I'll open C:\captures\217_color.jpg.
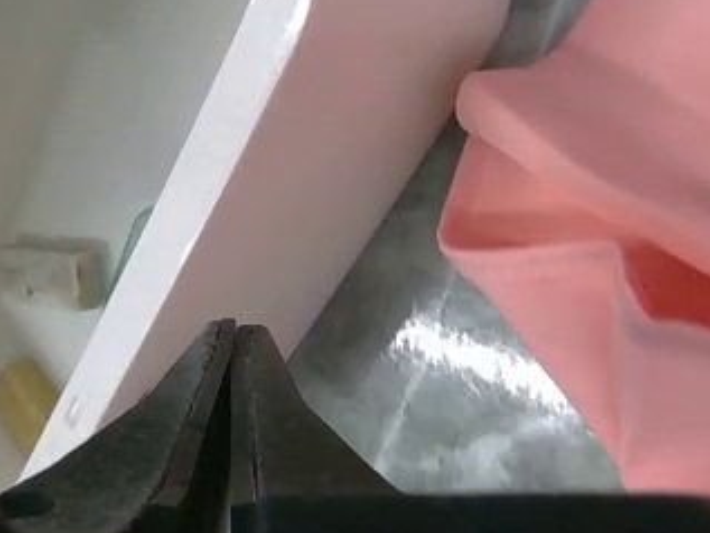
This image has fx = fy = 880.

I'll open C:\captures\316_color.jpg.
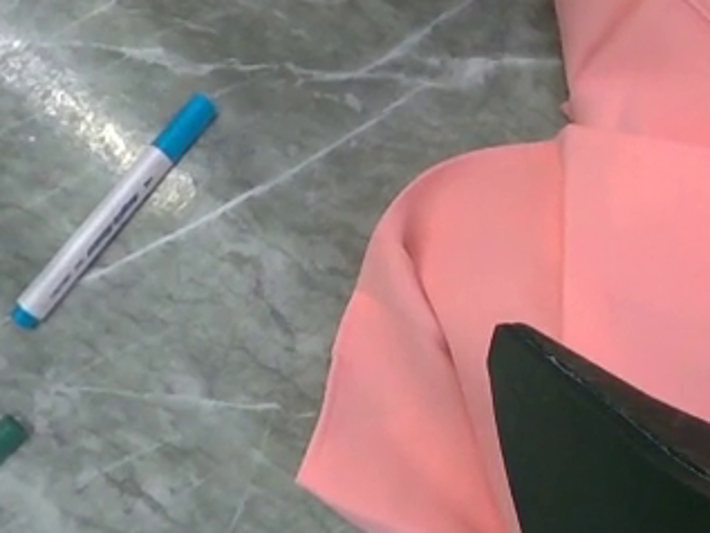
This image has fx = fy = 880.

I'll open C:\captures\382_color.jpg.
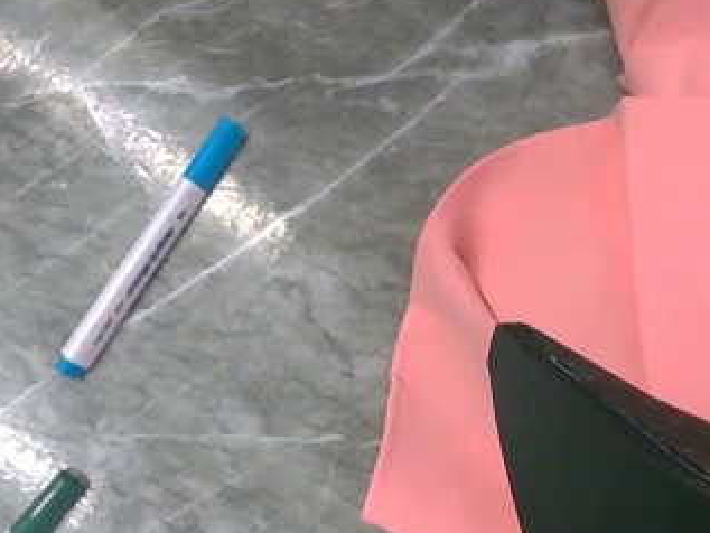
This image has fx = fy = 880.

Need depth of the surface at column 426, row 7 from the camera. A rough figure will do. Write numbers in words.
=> Thirty-seven centimetres.
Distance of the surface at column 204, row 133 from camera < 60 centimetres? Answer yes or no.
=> Yes.
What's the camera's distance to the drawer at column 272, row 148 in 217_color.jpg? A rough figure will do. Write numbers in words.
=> Eighteen centimetres.
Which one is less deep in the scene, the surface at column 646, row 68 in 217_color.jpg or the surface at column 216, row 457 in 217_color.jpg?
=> The surface at column 216, row 457 in 217_color.jpg.
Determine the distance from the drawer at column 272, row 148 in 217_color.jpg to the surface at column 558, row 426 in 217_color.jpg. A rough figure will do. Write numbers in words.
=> Ten centimetres.
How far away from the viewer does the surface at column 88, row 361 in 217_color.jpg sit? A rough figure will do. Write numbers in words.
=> Twenty-one centimetres.
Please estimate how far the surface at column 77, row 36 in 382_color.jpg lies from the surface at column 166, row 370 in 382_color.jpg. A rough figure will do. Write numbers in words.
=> Fifteen centimetres.
